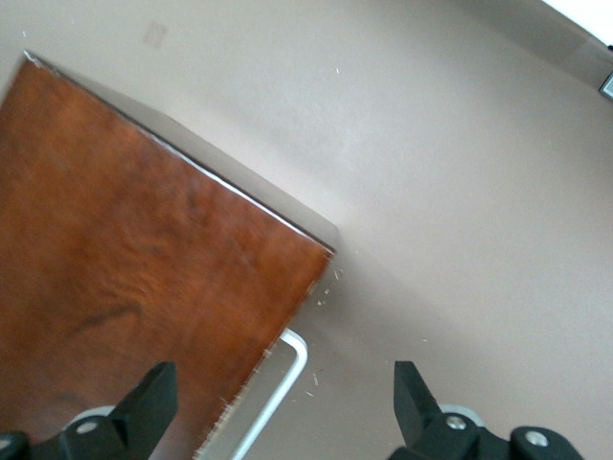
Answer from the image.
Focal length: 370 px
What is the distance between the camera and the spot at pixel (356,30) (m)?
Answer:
It's roughly 0.439 metres from the lens.
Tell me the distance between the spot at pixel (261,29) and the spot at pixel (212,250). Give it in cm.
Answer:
31.6 centimetres
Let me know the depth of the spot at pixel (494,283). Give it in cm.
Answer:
Looks like 46.1 centimetres.
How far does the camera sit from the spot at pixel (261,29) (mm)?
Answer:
That's 446 millimetres.
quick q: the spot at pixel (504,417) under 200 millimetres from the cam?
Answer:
no
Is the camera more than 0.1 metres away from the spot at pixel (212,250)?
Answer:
yes
